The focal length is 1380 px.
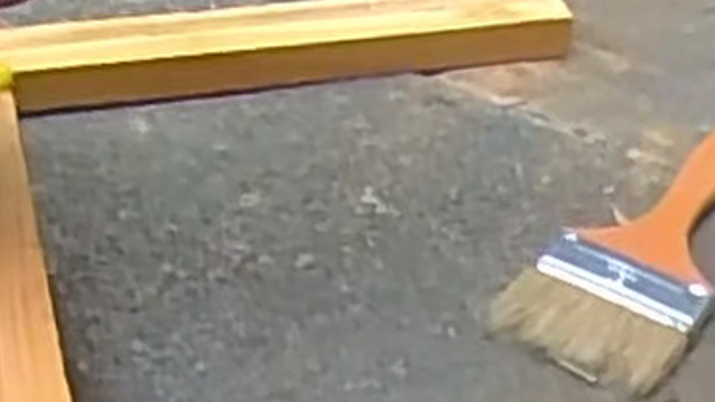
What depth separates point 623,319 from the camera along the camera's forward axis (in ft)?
1.780

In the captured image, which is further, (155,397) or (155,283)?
(155,283)

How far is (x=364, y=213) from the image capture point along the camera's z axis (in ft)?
1.984

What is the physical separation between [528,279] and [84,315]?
0.177 metres

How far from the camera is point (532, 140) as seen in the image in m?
0.655

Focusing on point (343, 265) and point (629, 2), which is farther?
point (629, 2)

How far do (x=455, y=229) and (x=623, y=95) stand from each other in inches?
5.88

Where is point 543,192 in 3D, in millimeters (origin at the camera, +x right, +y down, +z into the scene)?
(83, -4, 623)

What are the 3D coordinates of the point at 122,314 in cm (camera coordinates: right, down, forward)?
(-9.3, 4.5, 54.5)

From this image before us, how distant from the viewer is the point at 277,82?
0.686 meters

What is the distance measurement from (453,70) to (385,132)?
0.217ft

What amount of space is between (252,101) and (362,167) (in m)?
0.075

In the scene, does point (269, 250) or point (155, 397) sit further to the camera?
point (269, 250)

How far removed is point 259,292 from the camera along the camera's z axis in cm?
56.0

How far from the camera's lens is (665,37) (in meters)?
0.756

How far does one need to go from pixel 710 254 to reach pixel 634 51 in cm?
17.7

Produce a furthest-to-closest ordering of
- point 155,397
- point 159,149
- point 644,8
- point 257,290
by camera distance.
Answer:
1. point 644,8
2. point 159,149
3. point 257,290
4. point 155,397

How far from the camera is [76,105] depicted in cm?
65.9

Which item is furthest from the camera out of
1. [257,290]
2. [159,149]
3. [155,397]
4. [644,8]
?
[644,8]

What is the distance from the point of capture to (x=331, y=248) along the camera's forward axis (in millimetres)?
585

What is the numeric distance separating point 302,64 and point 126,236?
0.144m

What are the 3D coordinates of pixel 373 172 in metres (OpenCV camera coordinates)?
(0.007, -0.013, 0.629)

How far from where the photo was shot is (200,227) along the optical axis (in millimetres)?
595
